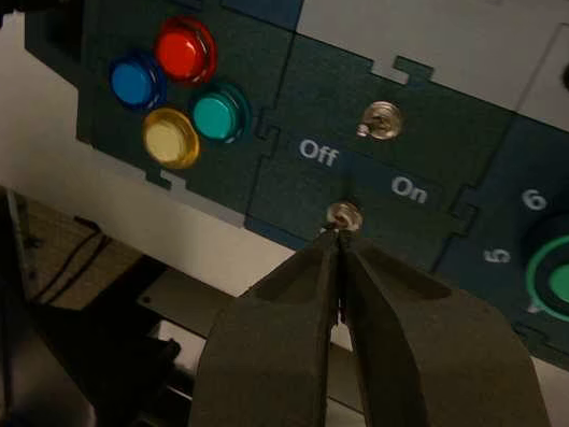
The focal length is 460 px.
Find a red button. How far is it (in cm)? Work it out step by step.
Position in the image: (184, 50)
Edges: (186, 17), (186, 85)
Size in the image = 85 − 17 = 68 px
Actual size ≈ 3.1 cm
Depth = focal length × actual size ÷ size in the image = 460 × 3.1 ÷ 68 = 21.0 cm
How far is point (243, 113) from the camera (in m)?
0.220
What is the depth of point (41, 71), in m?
0.354
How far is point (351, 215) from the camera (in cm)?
22.2
